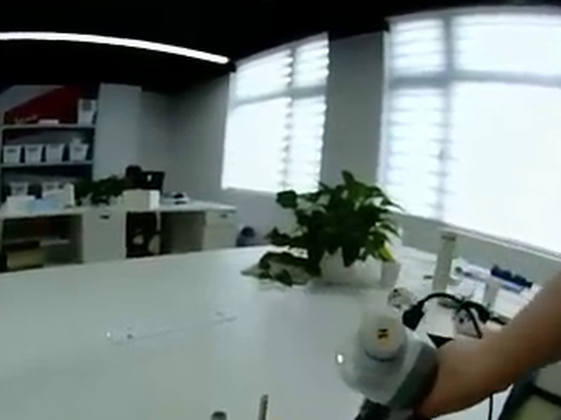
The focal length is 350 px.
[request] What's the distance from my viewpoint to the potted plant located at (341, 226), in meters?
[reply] Approximately 1.082 meters.
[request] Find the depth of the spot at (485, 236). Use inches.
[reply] About 85.7 inches from the camera.
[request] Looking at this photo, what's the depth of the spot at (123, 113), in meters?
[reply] Looks like 5.560 meters.
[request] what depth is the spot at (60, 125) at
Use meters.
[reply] Looks like 4.788 meters.
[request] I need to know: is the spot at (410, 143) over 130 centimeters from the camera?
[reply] Yes.
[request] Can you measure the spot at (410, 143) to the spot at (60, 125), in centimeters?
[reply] It's about 507.1 centimeters.
